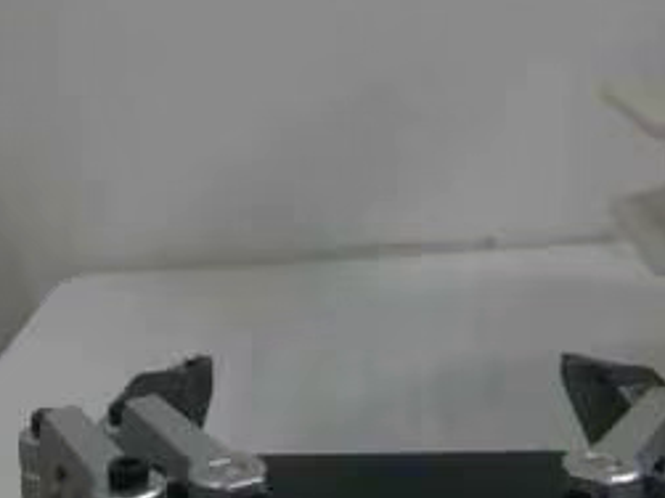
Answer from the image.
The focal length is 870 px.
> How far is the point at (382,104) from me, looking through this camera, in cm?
68.0
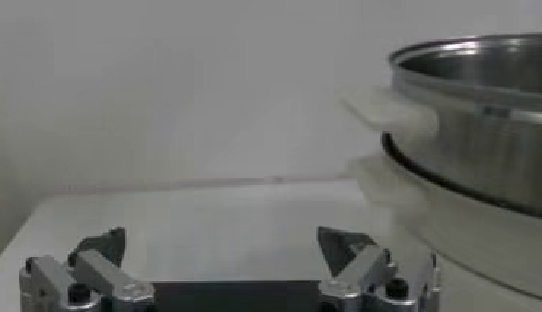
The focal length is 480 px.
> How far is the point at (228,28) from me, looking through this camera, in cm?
64.2
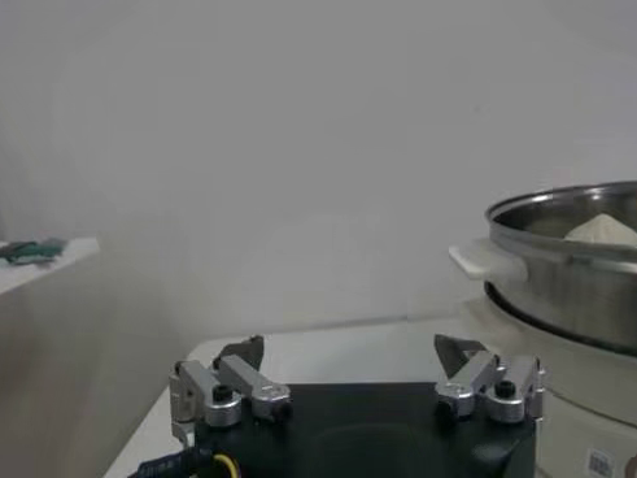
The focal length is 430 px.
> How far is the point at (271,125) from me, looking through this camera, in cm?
65.1
